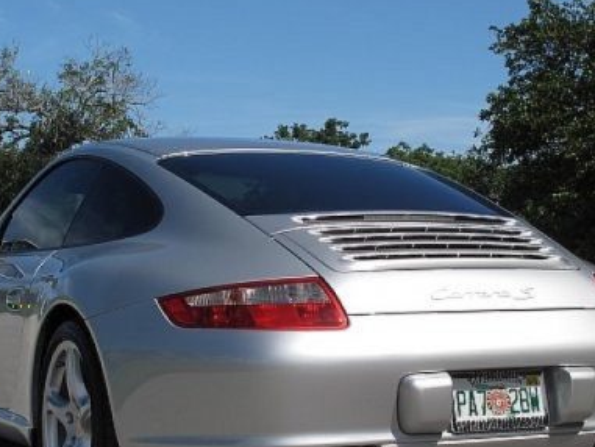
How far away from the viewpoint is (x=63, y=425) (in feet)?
16.0

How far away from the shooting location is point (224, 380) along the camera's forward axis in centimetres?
407

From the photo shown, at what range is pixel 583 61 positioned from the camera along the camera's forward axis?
77.8 ft

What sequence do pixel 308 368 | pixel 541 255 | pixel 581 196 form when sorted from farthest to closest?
pixel 581 196
pixel 541 255
pixel 308 368

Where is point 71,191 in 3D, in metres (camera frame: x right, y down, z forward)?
(-0.99, -0.14, 5.58)

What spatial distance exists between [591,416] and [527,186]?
18.8 meters

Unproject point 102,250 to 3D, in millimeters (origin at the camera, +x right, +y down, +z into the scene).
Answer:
(-738, 104, 4849)

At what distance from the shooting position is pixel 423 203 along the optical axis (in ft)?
16.4

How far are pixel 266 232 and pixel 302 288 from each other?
37 cm

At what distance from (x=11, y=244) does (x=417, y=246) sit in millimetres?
2233

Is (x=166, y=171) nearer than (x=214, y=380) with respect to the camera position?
No

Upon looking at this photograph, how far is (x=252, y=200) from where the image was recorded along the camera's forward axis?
4778 mm

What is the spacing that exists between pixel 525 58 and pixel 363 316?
71.9 ft

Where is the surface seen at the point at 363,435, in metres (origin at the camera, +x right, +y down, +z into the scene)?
(0.21, 0.67, 4.06)

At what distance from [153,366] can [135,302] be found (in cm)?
28

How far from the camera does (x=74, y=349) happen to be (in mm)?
4756

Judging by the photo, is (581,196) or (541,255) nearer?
(541,255)

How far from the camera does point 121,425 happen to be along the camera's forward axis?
4.33 m

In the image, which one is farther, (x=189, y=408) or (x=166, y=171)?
(x=166, y=171)

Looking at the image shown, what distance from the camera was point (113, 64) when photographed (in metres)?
49.4

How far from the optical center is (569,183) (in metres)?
20.6

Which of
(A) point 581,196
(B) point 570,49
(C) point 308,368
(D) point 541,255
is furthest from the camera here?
(B) point 570,49

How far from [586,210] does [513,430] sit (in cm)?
1477
